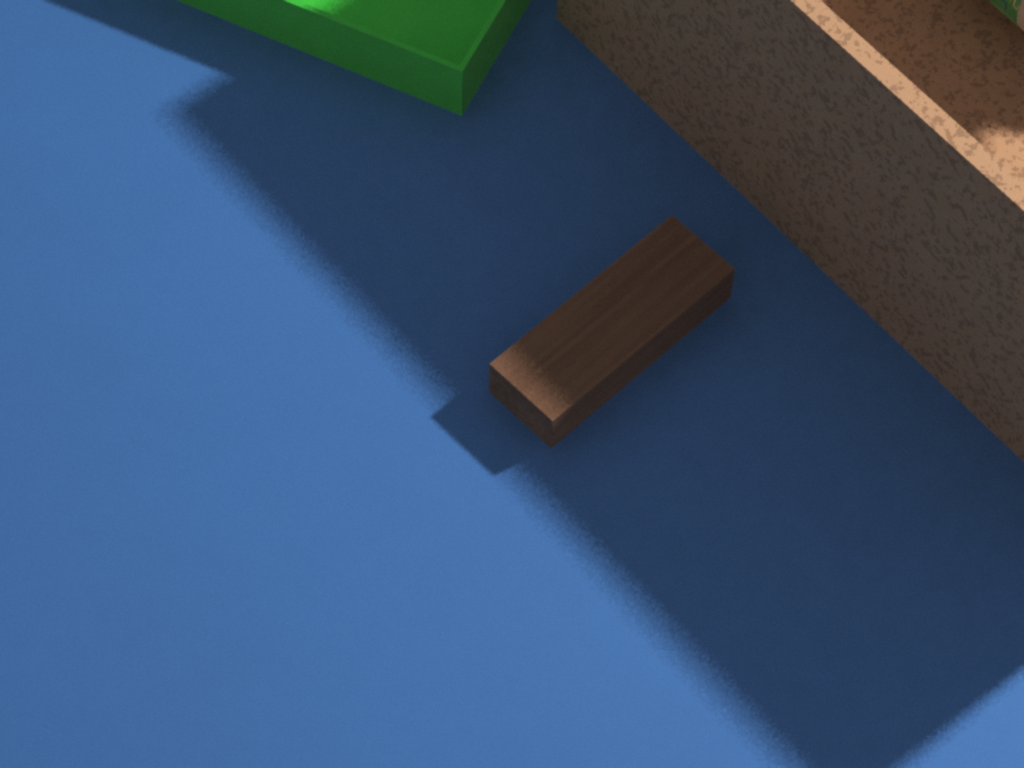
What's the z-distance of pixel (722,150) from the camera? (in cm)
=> 100.0
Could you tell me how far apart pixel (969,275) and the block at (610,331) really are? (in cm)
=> 12.5
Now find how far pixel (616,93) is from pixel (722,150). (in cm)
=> 5.2
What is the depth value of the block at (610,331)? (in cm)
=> 95.6
